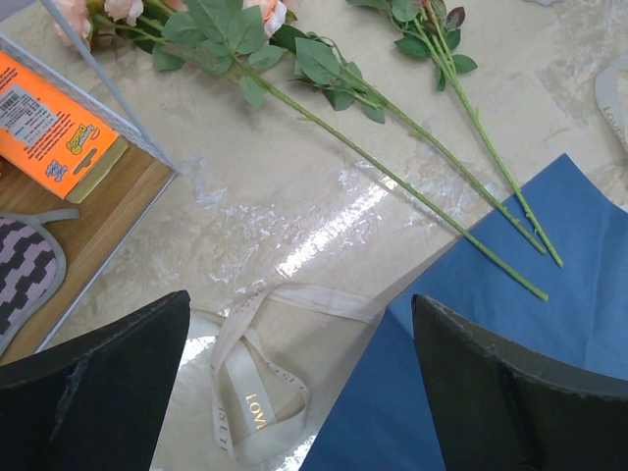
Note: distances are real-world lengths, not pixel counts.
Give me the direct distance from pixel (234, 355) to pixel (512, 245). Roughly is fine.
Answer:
Pixel (512, 245) lies at a distance from pixel (234, 355) of about 30 cm.
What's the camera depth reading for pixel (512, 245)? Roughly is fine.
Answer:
The camera sees pixel (512, 245) at a depth of 39 cm.
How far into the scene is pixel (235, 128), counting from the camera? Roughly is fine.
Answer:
The z-distance from the camera to pixel (235, 128) is 39 cm.
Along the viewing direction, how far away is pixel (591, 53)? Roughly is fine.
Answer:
The estimated depth of pixel (591, 53) from the camera is 44 cm.
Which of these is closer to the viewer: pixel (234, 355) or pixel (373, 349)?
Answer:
Weighing pixel (234, 355) against pixel (373, 349) for camera distance, the nearer is pixel (373, 349).
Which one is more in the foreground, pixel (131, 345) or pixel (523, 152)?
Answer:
In the depth comparison of pixel (131, 345) and pixel (523, 152), the closer one is pixel (131, 345).
